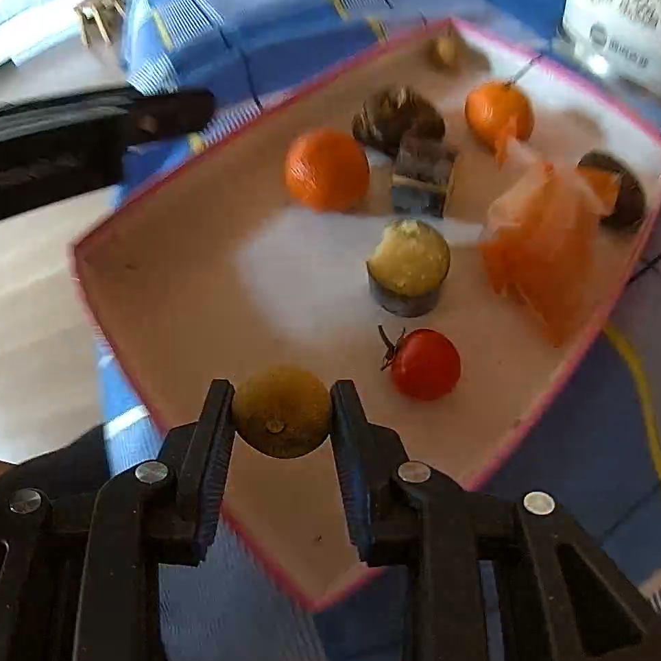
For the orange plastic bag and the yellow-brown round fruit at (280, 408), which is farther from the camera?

orange plastic bag

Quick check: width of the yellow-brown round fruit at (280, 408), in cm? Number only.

3

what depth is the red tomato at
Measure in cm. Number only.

14

